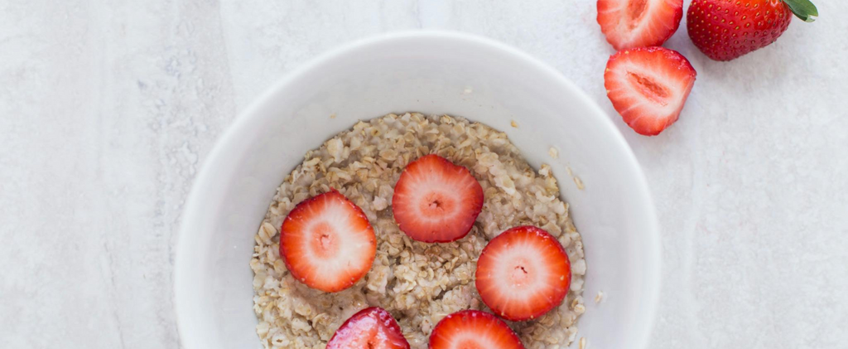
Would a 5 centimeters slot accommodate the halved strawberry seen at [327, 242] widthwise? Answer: Yep.
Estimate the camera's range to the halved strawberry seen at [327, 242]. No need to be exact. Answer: About 32 centimeters.
